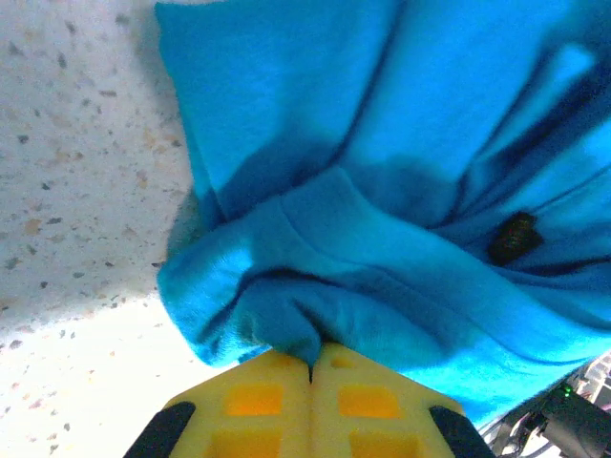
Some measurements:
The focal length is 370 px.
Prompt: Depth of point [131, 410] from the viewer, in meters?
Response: 0.112 meters.

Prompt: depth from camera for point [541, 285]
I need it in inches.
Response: 4.9 inches.

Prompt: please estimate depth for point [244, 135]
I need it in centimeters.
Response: 8.8 centimeters.

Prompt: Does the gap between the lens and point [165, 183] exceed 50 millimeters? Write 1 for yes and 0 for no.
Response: 1

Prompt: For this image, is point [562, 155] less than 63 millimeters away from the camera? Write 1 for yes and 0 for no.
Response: 0

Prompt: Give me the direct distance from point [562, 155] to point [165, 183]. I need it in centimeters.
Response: 11.7 centimeters.

